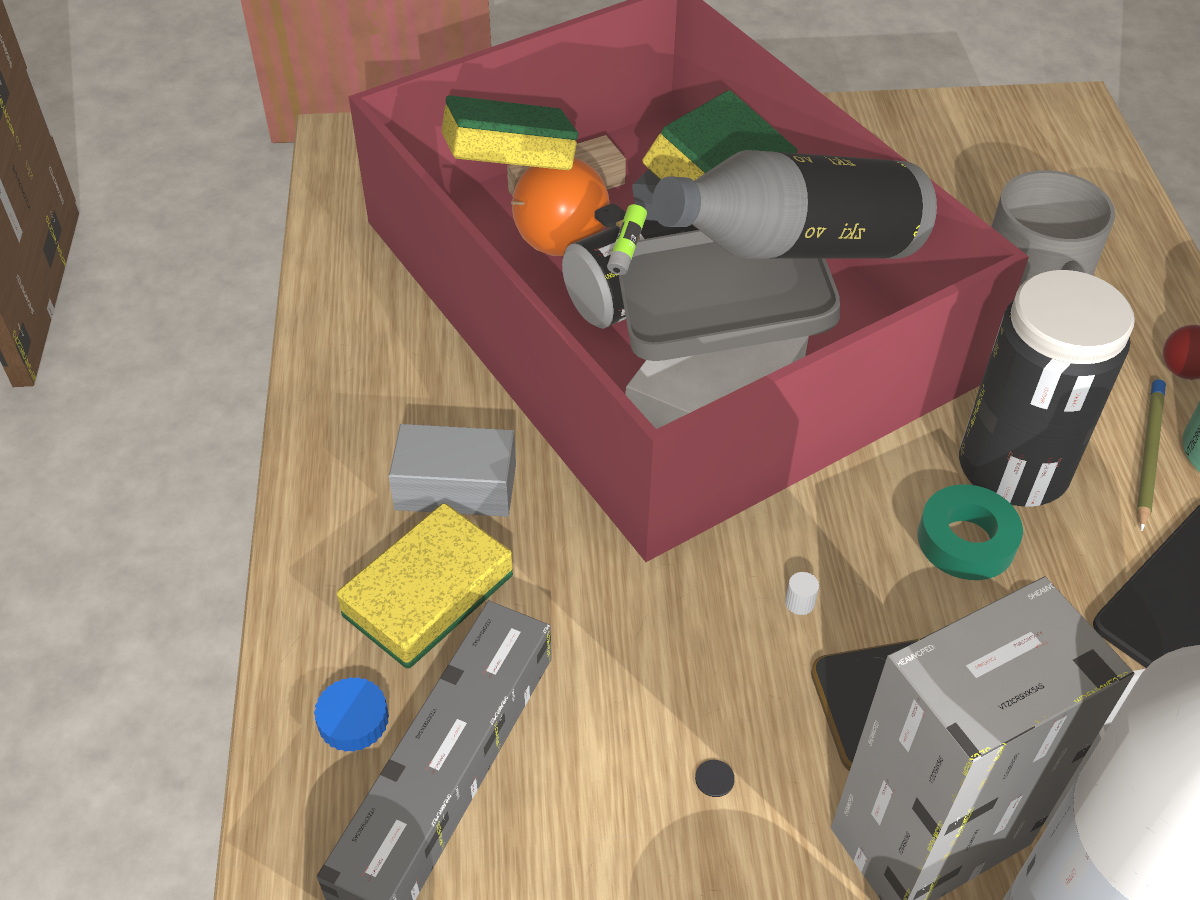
Operator: Where along the depth axis is the pen @ 1151,451, counting from the camera? [centimeters] Tell me briefly.
Robot: That's 91.3cm.
Operator: I'd like the distance from the camera to the box @ 974,742. [centimeters] Tell me briefly.
Robot: Somewhere near 57.4cm.
Operator: What's the z-distance of the key @ 610,216 from the camera? [centimeters] Tell me briefly.
Robot: The key @ 610,216 sits about 97.3cm away.
Operator: Between the spot at 80,75 and the spot at 856,286, which is further from where the shot was taken? Tell me briefly.
Robot: My answer is the spot at 80,75.
Operator: hey which is further back, the spot at 94,55 or the sponge @ 425,584
Tell me briefly.
Robot: The spot at 94,55, it's more distant.
Operator: Estimate how far from the lens the spot at 333,44 is. [centimeters] Tell me briefly.
Robot: The camera is 219.0cm from the spot at 333,44.
Operator: How far away does the spot at 225,846 sit from the point where this was shot? [centimeters] Tell me briefly.
Robot: I'd say 73.3cm.
Operator: Distance of the pen @ 1151,451 relative to the spot at 856,286? [centimeters] Tell me briefly.
Robot: Close to 24.9cm.
